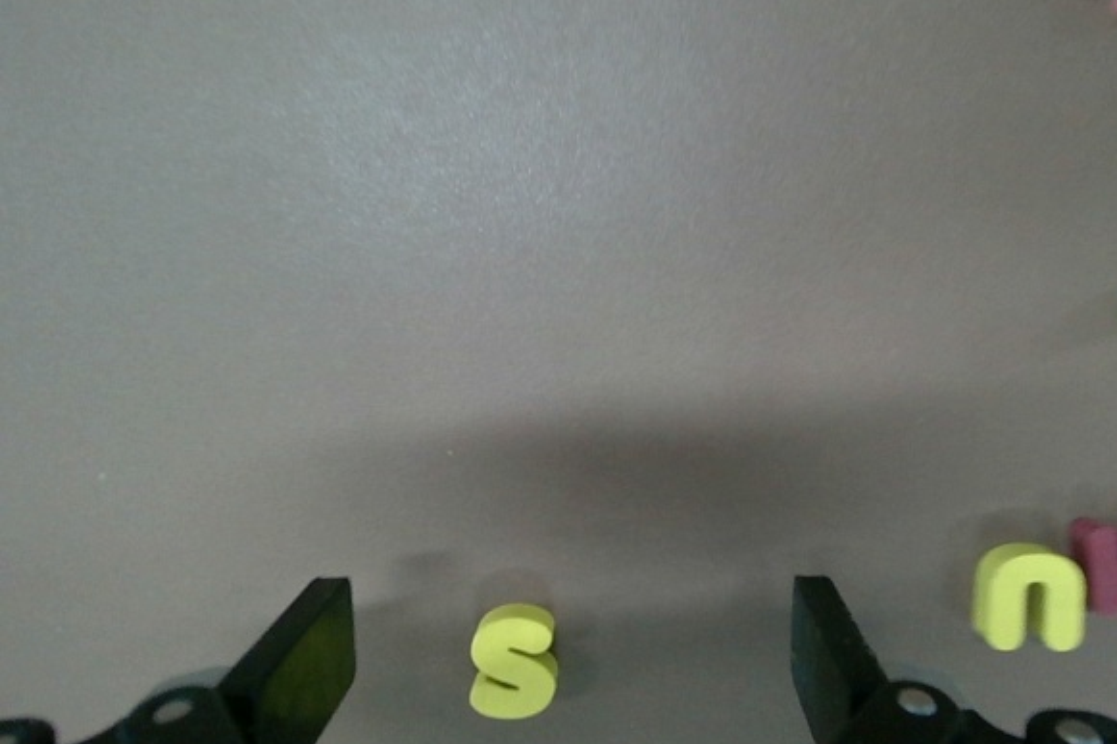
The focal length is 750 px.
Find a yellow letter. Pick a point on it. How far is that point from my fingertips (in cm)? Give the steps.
Where the fingertips would meet: pixel (574, 593), depth ≈ 16.4 cm
Yellow letter: pixel (514, 687), depth ≈ 17.5 cm
Ahead = object depth − fingertip depth = 17.5 − 16.4 = 1.1 cm
Right of the fingertips ≈ -1.5 cm
Down from the fingertips ≈ 2.6 cm
Straight-line distance = √(ahead² + right² + down²) = √(1.1² + (-1.5)² + 2.6²) = 3.2 cm
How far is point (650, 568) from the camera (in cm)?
18.0
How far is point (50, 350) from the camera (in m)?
0.172
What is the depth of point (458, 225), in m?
0.176
